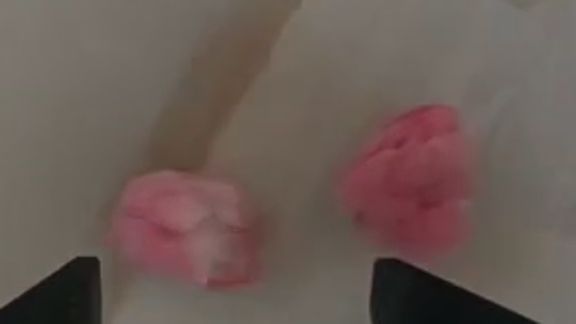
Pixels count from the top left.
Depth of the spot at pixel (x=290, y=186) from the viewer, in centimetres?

14.2 centimetres

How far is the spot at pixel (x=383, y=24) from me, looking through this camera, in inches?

5.5 inches

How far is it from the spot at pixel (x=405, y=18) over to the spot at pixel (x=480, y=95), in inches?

0.9 inches

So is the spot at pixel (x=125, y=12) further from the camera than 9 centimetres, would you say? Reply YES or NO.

YES

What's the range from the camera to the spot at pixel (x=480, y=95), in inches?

5.6 inches

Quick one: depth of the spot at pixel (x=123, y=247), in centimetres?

14.1 centimetres

